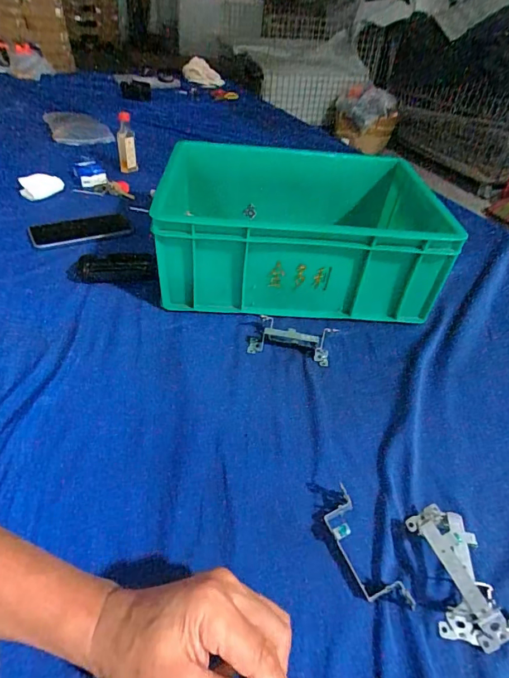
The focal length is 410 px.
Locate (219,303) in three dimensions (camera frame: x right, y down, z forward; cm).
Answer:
(-5.0, -5.1, 58.7)

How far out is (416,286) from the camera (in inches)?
22.81

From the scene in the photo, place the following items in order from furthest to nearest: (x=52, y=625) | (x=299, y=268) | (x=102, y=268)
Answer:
(x=102, y=268) → (x=299, y=268) → (x=52, y=625)

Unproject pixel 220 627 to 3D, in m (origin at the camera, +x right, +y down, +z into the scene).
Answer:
(-0.020, 0.164, 0.235)

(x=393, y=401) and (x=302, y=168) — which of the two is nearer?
(x=393, y=401)

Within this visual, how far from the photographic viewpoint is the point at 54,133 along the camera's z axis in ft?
3.347

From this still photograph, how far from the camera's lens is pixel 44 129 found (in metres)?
1.064

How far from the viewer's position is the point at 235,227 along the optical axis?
501 millimetres

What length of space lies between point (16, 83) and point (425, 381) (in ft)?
4.840

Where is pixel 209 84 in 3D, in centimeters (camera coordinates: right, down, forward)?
(-17.9, -100.3, 162.6)

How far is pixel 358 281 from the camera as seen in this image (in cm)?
57.2

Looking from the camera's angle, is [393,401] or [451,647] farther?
[393,401]

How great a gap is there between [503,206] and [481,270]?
214.3cm

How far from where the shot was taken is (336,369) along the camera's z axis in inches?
20.92

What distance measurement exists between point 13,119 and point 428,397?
1265 mm

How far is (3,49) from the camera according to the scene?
1.381 m

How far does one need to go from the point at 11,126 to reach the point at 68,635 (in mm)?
1265

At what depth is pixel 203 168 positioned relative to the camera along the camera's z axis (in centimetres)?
74.2

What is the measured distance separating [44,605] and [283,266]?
1.413 ft

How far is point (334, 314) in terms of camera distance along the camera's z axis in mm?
606

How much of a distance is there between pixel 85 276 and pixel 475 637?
2.029 ft

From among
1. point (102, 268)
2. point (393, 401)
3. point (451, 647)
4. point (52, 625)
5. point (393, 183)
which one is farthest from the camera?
point (393, 183)

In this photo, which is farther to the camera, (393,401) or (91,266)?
(91,266)
